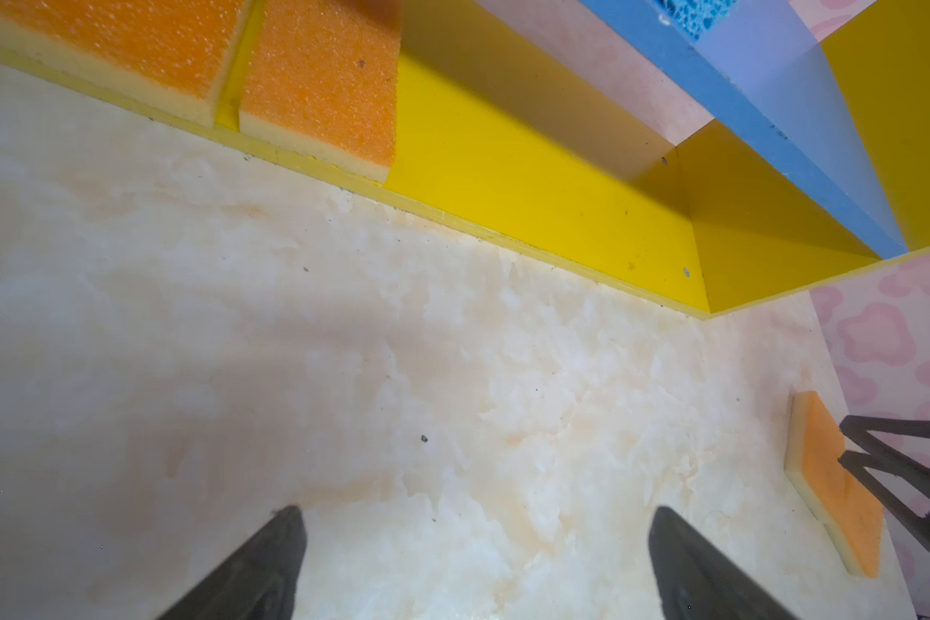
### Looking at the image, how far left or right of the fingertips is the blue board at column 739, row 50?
Right 4.8 inches.

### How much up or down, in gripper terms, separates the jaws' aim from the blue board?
Up 4.6 inches.

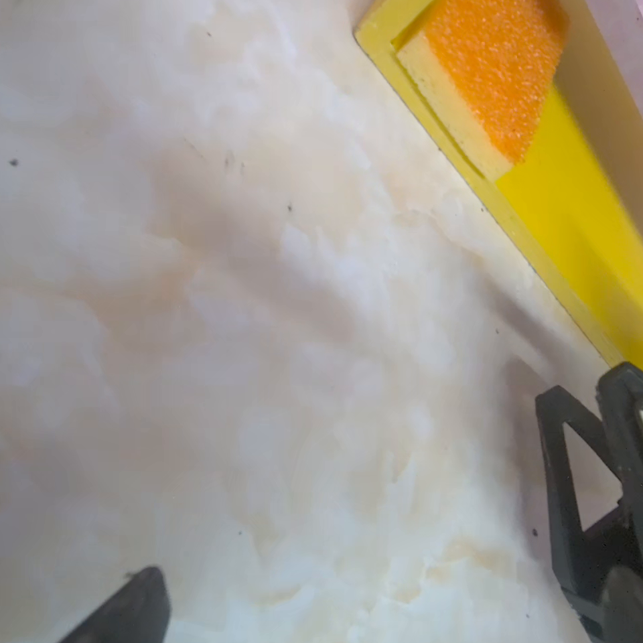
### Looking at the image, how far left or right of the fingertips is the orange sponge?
Right 1.8 inches.

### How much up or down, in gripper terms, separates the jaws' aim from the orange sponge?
Up 4.1 inches.

